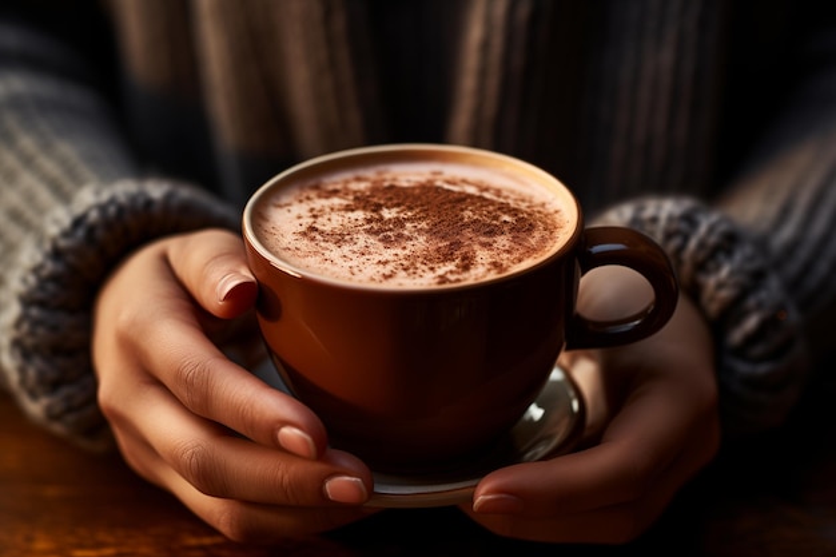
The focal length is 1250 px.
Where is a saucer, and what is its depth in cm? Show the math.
Location: (509, 450)
Opposite edges: (367, 501), (581, 418)
Apparent size = sqrt((581 - 367)^2 + (501 - 418)^2) = 230 px
Physical size: about 7.3 cm
Distance = focal length * physical size / apparent size = 1250 * 7.3 / 230 = 39.7 cm
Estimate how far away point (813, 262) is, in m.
0.543
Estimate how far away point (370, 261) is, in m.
0.368
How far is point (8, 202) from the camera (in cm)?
55.7
